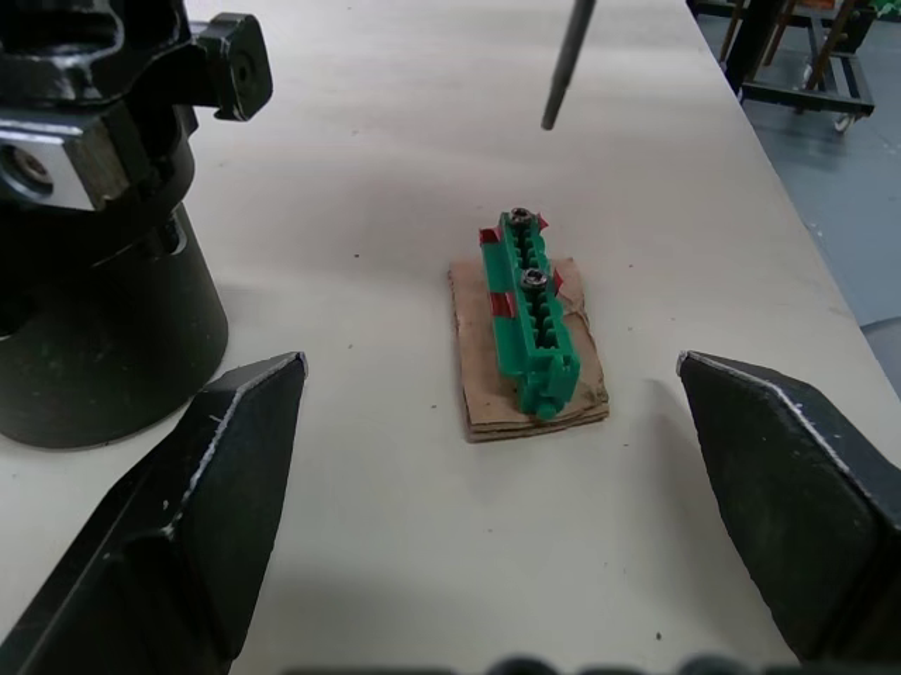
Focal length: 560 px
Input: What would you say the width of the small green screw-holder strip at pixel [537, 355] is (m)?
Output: The small green screw-holder strip at pixel [537, 355] is approximately 0.014 meters in width.
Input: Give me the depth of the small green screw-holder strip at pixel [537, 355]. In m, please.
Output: The distance between the lens and the small green screw-holder strip at pixel [537, 355] is 0.095 meters.
